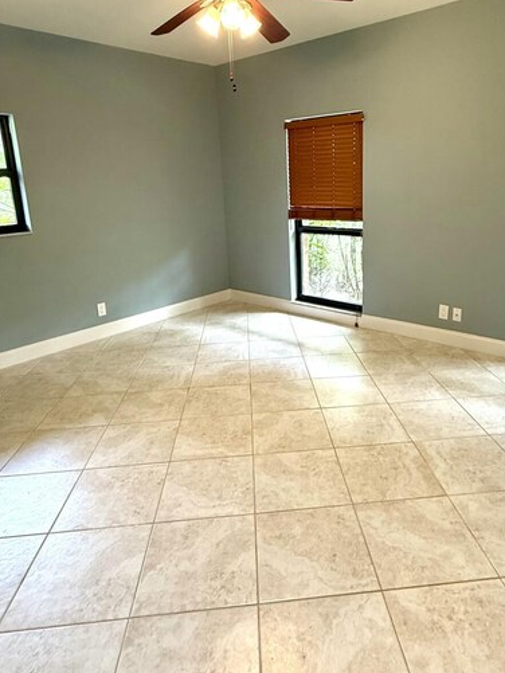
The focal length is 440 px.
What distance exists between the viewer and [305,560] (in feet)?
5.73

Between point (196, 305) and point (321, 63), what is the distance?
8.98ft

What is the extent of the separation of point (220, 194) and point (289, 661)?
4.28 m

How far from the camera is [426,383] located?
9.68ft

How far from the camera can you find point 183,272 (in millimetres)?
4690

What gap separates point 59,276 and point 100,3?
210 centimetres

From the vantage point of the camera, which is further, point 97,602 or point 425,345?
point 425,345

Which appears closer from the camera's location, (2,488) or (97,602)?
(97,602)

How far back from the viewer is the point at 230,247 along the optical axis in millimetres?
4993

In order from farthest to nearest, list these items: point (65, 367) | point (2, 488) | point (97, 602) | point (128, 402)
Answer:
1. point (65, 367)
2. point (128, 402)
3. point (2, 488)
4. point (97, 602)

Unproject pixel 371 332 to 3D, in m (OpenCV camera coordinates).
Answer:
(1.10, -0.08, 3.92)

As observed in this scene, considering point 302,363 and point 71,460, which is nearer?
point 71,460

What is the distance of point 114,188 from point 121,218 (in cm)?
27

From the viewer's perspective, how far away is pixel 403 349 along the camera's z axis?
3497 millimetres

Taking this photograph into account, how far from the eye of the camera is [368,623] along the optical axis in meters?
1.51

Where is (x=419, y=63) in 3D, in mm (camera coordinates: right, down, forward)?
(1281, -2094, 2994)

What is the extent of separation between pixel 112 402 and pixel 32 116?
7.61 feet

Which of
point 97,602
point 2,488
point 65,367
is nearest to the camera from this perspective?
point 97,602

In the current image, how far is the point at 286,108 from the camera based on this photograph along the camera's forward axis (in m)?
3.87

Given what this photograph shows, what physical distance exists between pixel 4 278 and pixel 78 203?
0.85m

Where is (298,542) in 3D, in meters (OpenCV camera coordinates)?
(0.20, 0.79, 1.83)

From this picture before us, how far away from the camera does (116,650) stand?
1.53 metres

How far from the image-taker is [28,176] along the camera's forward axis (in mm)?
3480
